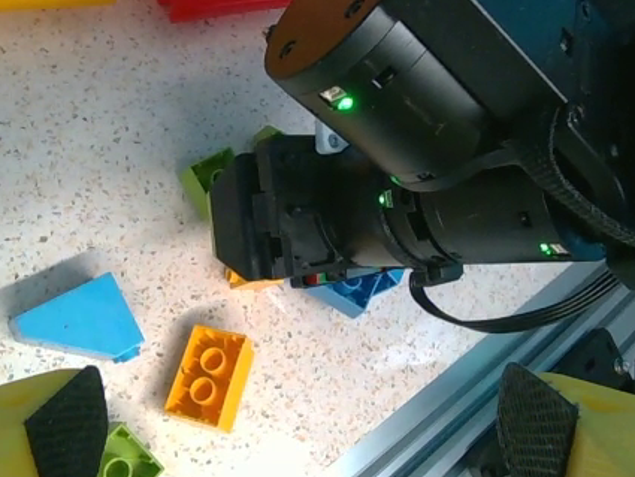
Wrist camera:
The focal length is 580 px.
Q: Which direction, left or right, in the image should the blue wedge be carried to place it onto the orange two-by-two brick located at (x=209, y=376)?
A: Right
Q: After swapping the orange two-by-two brick located at (x=209, y=376) with the blue wedge, is the blue wedge on the left or right side of the orange two-by-two brick located at (x=209, y=376), as seen by the camera?
A: Right
